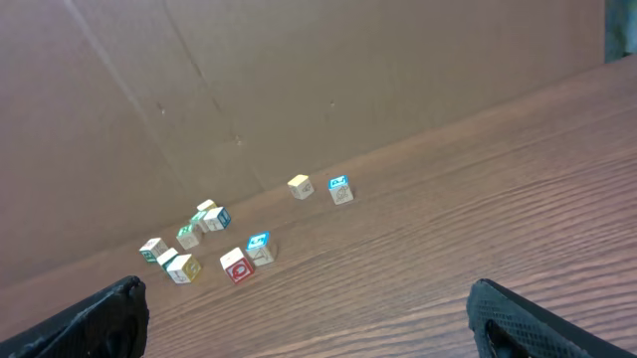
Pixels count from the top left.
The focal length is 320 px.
The side offset from the fingertips to the white cube seen at 339,183 works out to 3.4 cm right.
The horizontal offset in the image from the tool tip to the cream cube seen at 184,268 is 19.1 cm left.
The sideways correction needed to align the end effector with the red-marked cube seen at 235,264 is 10.5 cm left.
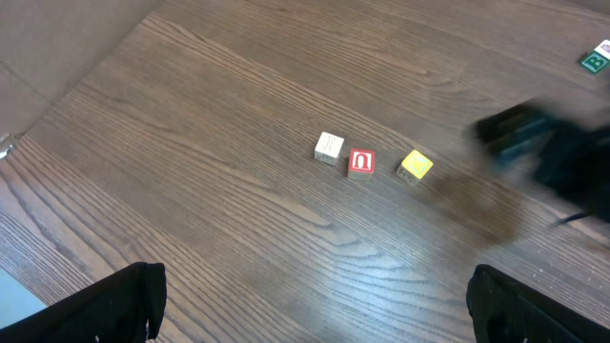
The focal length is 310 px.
The side offset from the fingertips to the red-marked cube seen at 360,170 works out to 6.8 cm right.
The horizontal offset in the image from the tool tip to the cream-white cube seen at 327,151 is 2.7 cm right.
The sideways correction needed to align the end effector with the yellow block is 13.7 cm right.
